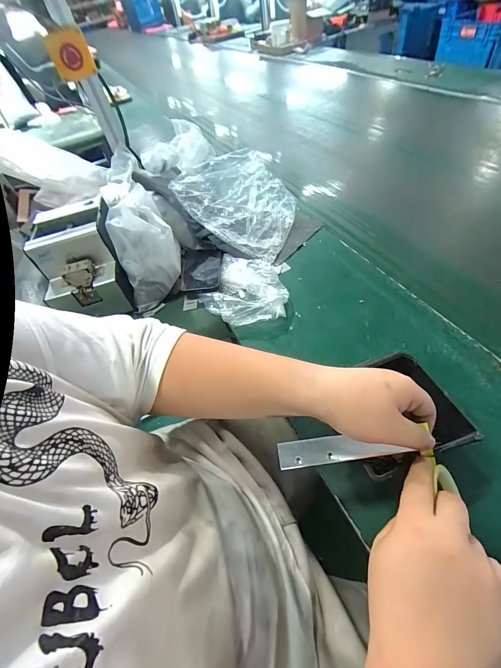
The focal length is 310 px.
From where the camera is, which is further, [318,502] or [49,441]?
[318,502]

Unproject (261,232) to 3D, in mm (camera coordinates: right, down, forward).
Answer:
(26, -228, 693)

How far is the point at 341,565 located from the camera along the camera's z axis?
50.9cm

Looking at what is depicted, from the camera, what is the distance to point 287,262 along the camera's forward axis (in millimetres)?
619

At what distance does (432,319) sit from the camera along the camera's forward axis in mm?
470

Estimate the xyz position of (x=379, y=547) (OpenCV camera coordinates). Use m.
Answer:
(0.102, 0.169, 0.246)

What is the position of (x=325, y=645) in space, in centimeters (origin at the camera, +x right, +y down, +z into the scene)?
(8.6, 36.0, 35.8)

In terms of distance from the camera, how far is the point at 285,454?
298 millimetres

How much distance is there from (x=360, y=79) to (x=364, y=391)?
73.22 inches

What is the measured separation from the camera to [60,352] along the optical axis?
27.5 centimetres

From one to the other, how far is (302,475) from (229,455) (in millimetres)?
147

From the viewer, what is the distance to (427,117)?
4.008 ft

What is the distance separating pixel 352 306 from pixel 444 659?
0.413 metres

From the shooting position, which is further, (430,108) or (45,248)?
(430,108)

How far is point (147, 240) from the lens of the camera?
1.787ft

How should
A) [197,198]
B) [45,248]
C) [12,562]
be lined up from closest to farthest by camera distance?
[12,562], [45,248], [197,198]

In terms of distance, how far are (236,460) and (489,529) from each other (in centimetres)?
31.6

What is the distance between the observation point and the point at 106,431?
0.269 m

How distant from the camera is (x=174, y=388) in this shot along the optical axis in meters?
0.334

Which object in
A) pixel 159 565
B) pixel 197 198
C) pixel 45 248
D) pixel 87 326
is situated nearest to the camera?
pixel 159 565

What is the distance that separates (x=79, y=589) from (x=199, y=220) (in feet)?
1.989

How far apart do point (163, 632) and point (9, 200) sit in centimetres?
78.5
